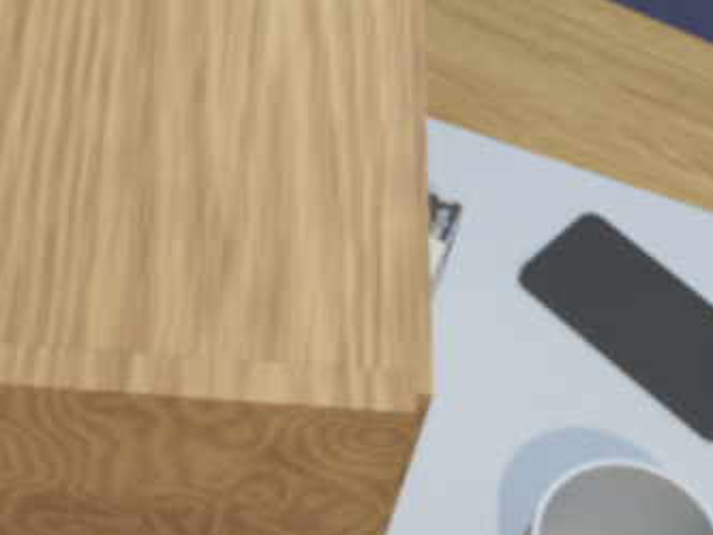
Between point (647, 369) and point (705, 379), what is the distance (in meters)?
0.031

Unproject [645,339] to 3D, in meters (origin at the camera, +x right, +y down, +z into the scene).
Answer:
(0.157, 0.039, 0.927)

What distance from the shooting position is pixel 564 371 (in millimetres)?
918

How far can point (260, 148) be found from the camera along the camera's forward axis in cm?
35.0

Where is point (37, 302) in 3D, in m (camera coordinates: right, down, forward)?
(-0.062, 0.007, 0.322)

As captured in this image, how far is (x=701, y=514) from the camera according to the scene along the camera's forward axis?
2.619ft

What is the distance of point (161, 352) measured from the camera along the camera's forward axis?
32.0cm

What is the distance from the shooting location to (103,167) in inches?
13.46

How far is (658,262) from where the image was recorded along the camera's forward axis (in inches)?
37.67

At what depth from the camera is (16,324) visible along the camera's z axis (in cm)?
31.9

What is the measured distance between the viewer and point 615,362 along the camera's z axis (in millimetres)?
921

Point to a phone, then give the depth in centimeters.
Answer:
[651,326], 93.2 centimeters
